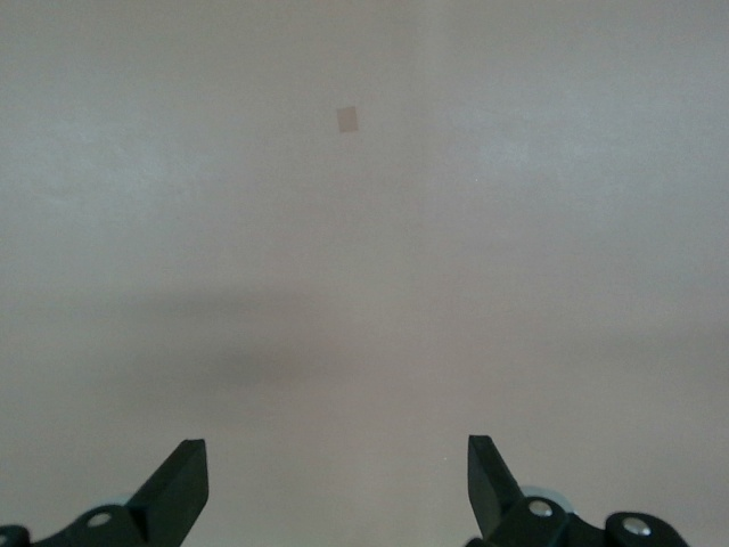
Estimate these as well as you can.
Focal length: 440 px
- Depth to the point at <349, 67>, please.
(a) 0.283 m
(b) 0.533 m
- b
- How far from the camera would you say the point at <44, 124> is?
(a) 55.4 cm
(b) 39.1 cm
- a
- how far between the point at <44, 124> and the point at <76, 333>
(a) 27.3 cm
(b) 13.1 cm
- a
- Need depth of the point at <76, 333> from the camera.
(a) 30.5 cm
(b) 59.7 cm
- b
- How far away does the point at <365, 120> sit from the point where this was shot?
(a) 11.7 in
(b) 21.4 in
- b
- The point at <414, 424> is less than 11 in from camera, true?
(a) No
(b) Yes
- a
